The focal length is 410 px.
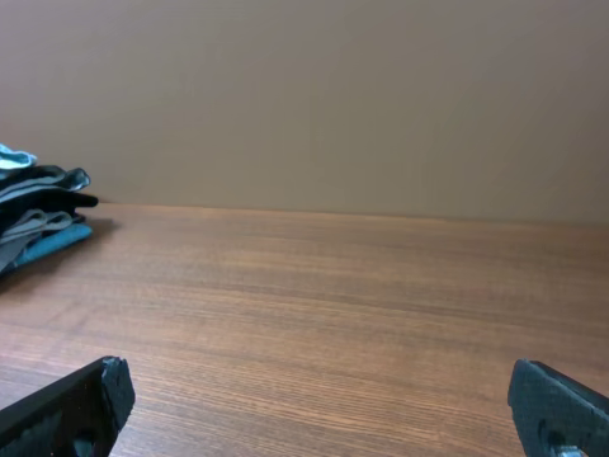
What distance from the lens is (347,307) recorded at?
0.424 m

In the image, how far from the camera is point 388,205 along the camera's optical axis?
613 millimetres

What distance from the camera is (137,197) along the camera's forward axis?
29.29 inches

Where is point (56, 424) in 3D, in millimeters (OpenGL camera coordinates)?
(-43, -34, -72)

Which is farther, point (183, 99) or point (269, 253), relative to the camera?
point (183, 99)

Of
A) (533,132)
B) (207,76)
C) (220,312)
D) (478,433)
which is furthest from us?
(207,76)

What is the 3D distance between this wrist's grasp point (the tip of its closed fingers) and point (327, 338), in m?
0.298

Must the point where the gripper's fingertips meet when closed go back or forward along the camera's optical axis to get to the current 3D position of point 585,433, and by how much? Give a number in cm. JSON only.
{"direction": "back", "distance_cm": 2.6}

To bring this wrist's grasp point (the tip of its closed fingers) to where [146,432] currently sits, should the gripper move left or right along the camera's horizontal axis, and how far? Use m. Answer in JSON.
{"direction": "left", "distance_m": 0.120}

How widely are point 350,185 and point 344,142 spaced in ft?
0.218

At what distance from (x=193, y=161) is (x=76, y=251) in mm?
217

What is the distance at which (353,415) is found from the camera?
30.4cm

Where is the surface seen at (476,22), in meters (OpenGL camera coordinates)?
(0.203, 0.243, -0.474)

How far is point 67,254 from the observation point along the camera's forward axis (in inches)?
23.29

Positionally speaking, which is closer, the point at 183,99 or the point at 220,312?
the point at 220,312

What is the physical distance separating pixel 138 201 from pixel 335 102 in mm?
404

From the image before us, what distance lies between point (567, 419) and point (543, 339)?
334 millimetres

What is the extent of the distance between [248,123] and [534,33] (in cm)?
39.0

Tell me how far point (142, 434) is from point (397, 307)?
251mm

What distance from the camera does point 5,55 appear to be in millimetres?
687

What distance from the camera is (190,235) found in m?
0.615

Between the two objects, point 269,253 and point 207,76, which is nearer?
point 269,253

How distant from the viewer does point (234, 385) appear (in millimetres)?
343

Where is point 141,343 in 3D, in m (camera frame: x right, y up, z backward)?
(-0.156, -0.110, -0.401)

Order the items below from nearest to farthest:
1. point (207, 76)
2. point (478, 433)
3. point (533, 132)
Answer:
point (478, 433) → point (533, 132) → point (207, 76)

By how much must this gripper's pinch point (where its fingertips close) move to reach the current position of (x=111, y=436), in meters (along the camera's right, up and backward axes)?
(-0.046, -0.011, 0.004)

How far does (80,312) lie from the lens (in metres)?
0.457
